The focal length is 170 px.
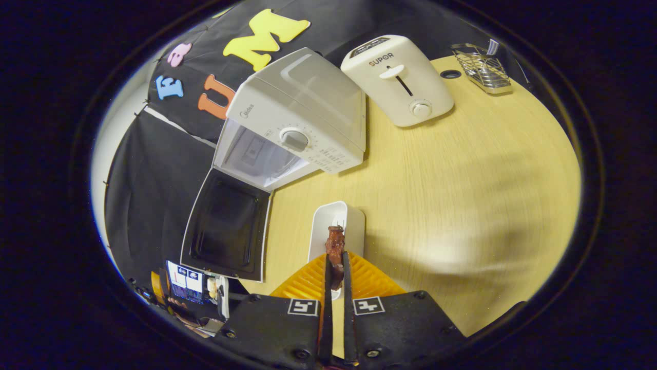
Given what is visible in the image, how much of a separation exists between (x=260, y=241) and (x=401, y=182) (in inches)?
16.66

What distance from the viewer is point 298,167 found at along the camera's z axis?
0.419 m

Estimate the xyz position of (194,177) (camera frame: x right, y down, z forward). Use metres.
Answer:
(-1.043, -0.100, 0.938)

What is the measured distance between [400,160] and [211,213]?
1.597 feet

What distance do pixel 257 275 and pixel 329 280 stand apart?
1.276 ft

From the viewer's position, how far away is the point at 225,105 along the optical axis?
618mm

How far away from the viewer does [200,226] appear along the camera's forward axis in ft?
1.072

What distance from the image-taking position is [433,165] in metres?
0.209

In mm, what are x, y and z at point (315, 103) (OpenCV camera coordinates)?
(-21, -140, 207)

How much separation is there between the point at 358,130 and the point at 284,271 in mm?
389

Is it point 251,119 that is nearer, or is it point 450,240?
point 450,240

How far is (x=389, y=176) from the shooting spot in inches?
10.31

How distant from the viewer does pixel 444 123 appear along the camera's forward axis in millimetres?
213

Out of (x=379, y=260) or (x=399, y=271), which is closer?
(x=399, y=271)

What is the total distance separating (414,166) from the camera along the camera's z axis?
233 mm

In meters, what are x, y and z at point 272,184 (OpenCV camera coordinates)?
(-0.184, -0.017, 0.501)

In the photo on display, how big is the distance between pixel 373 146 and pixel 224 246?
18.40 inches

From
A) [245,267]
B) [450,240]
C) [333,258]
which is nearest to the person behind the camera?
[333,258]

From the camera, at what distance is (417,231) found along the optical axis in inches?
7.40

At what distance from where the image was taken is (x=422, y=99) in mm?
188

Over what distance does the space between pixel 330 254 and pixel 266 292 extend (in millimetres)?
393

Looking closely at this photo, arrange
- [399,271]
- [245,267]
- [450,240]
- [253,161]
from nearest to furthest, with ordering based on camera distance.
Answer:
[450,240]
[399,271]
[245,267]
[253,161]

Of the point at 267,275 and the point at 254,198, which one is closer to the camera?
the point at 267,275
